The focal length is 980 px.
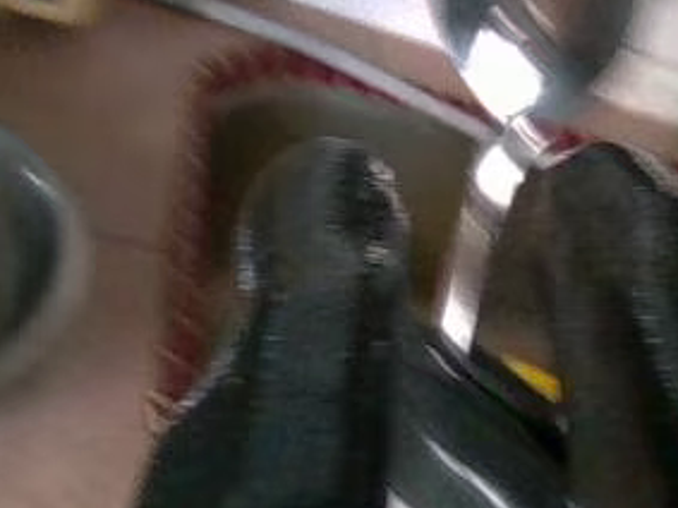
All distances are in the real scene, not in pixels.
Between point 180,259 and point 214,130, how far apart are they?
12.0 centimetres

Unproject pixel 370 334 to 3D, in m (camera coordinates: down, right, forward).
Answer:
(0.006, 0.002, 0.071)

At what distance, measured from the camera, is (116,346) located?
0.29m

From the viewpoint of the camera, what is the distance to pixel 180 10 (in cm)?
48.4

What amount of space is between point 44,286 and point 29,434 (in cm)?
4.0

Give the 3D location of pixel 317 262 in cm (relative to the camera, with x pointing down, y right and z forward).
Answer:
(0.1, -0.2, 7.8)

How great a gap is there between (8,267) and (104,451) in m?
0.06

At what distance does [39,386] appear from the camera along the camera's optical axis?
0.27m

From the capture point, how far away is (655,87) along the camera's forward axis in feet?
2.06

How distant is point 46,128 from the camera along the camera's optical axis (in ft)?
1.19

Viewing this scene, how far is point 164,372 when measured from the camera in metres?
0.29

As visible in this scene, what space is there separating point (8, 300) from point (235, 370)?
218mm

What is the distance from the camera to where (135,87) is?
40.9cm

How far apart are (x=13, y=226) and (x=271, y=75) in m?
0.22

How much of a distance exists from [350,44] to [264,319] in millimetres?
486

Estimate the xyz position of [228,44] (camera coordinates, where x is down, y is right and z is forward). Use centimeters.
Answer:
(-10.4, -5.4, 47.7)

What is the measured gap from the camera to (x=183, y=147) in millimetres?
387

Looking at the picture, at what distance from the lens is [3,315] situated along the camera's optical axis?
269mm
